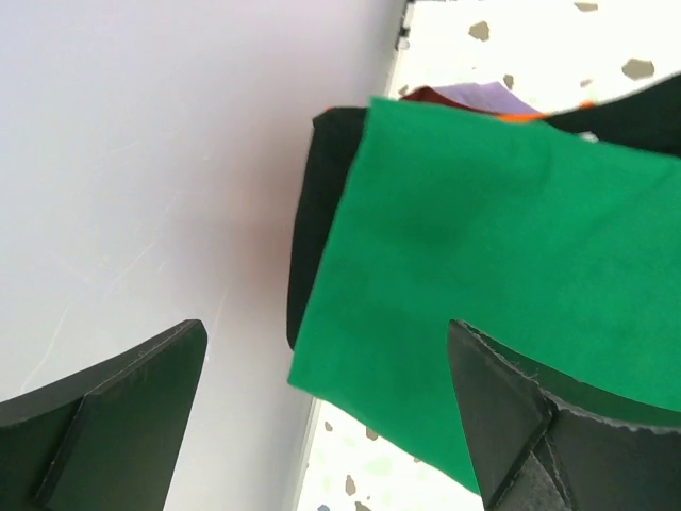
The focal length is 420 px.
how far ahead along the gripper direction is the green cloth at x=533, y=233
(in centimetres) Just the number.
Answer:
7.0
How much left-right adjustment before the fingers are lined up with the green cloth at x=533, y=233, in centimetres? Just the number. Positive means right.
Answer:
+10.5
